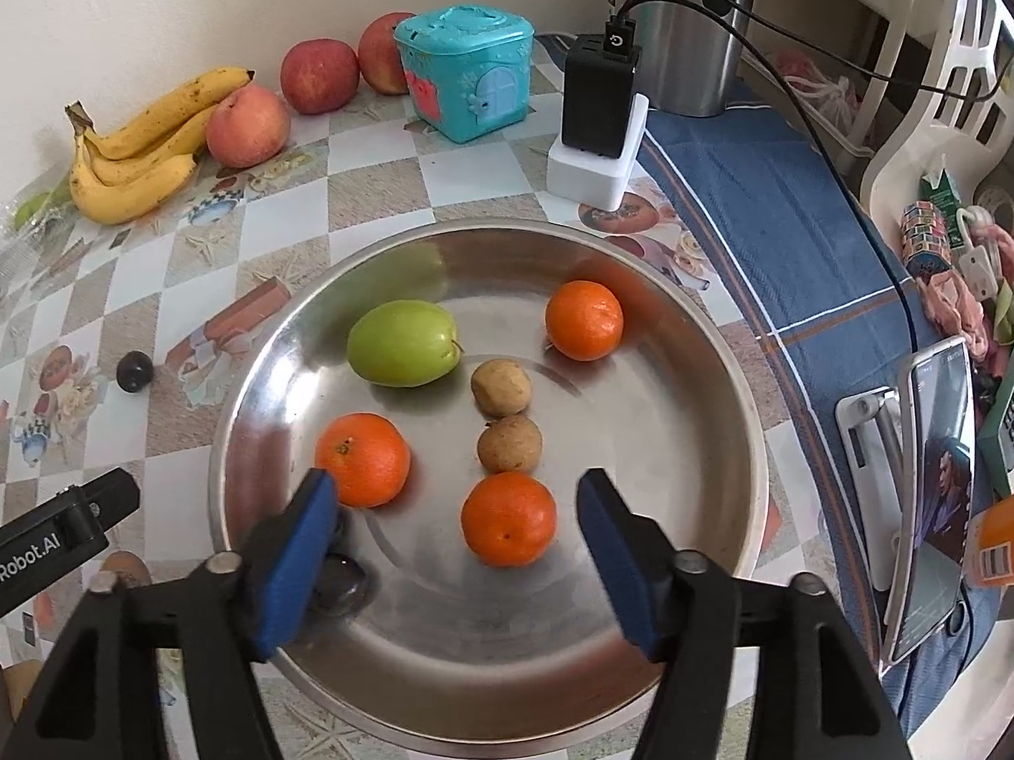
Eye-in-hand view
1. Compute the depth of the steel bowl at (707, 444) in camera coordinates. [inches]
6.6 inches
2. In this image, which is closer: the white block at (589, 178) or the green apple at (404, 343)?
the green apple
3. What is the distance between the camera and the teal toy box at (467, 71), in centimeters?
23.7 centimeters
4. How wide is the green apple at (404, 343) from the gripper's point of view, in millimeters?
51 millimeters
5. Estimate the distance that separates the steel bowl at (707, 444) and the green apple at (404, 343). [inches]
5.5 inches
